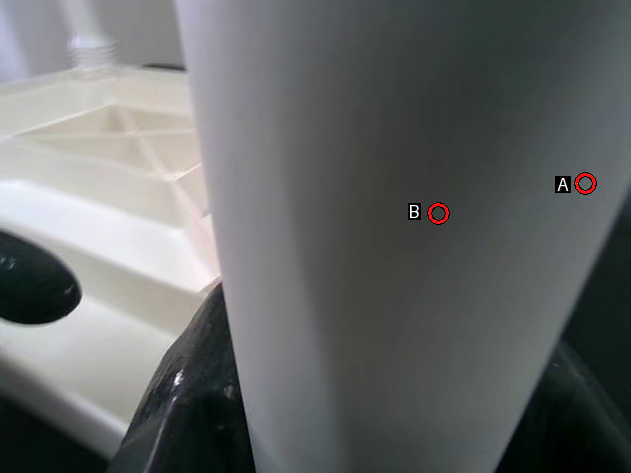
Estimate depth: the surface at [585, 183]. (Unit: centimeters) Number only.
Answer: 4.6
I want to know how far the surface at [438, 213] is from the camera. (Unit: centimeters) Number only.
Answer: 4.5
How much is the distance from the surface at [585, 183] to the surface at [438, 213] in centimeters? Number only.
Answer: 1.8
